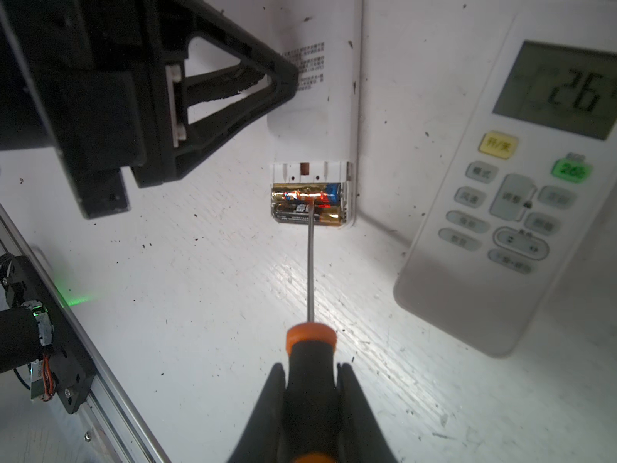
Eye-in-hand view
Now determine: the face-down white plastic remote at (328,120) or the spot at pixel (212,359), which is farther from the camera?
The spot at pixel (212,359).
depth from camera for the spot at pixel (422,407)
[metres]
About 0.141 m.
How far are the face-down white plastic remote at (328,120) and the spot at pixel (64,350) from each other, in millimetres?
About 379 mm.
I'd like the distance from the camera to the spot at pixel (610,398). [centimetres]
About 10.6 cm.
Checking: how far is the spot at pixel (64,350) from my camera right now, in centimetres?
About 30.2 cm.
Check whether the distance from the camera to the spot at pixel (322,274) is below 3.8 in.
No.
